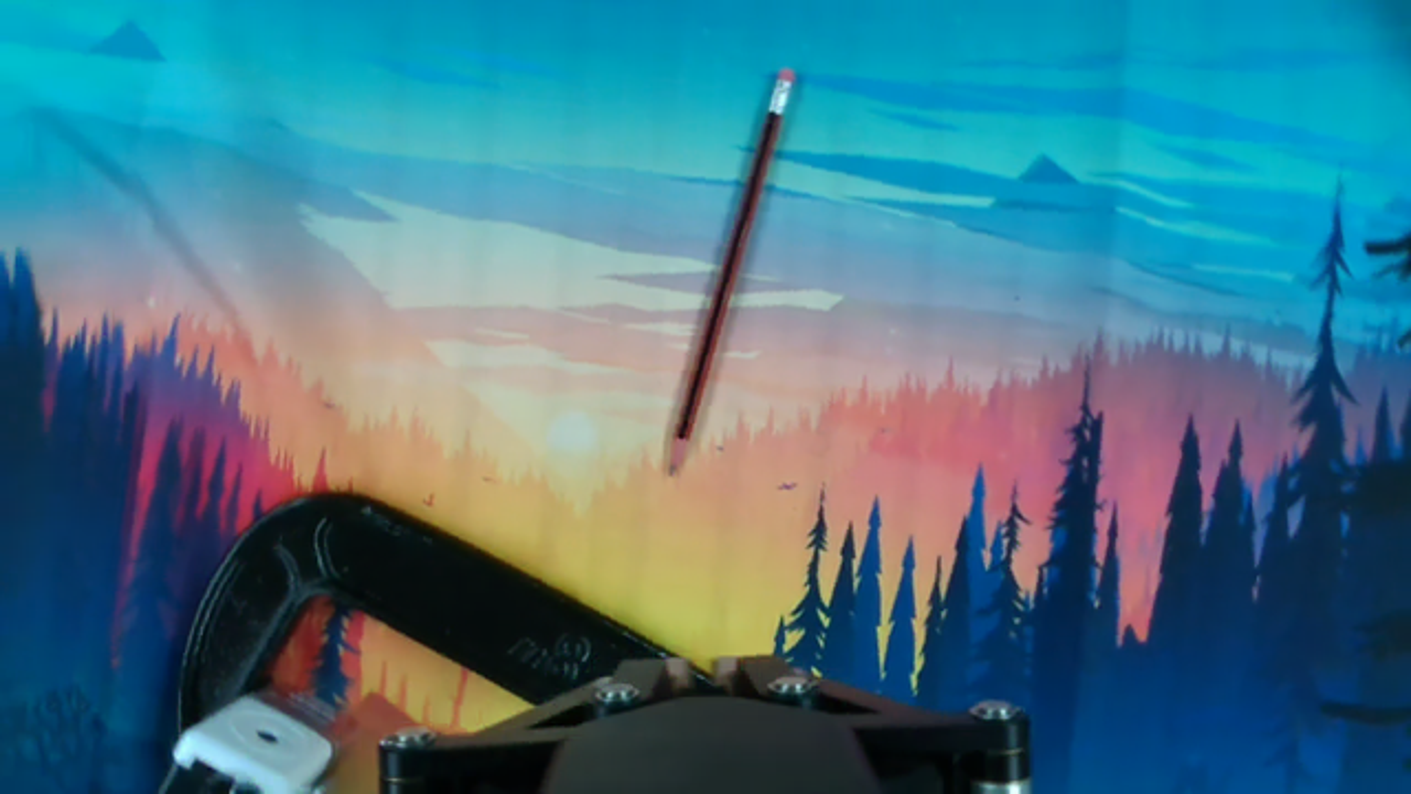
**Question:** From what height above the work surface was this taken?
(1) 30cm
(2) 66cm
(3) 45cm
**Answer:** (3) 45cm

